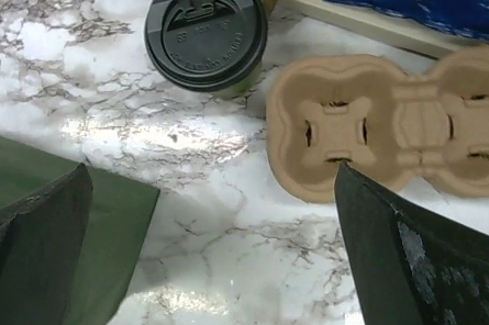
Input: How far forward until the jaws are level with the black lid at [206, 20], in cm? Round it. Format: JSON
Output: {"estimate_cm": 17}
